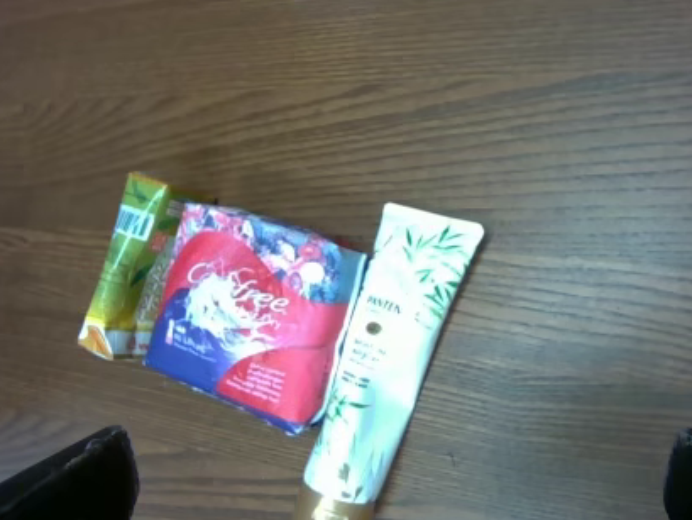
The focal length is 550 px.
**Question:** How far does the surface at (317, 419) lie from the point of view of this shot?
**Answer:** 34.9 centimeters.

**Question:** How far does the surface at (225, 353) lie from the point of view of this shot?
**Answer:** 35.3 centimeters.

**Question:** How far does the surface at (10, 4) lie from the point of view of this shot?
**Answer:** 59.1 centimeters.

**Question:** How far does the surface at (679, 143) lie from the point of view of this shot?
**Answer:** 31.3 centimeters.

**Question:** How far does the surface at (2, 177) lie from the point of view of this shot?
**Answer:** 56.1 centimeters.

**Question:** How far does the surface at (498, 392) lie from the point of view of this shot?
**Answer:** 34.0 centimeters.

